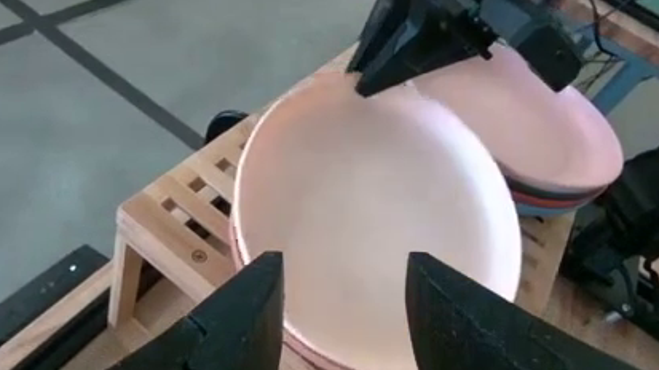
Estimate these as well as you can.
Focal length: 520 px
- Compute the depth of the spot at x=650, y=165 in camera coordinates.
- approximately 55.1 cm
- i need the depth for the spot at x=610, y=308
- approximately 63.2 cm
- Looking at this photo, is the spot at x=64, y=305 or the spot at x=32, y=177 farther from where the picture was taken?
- the spot at x=32, y=177
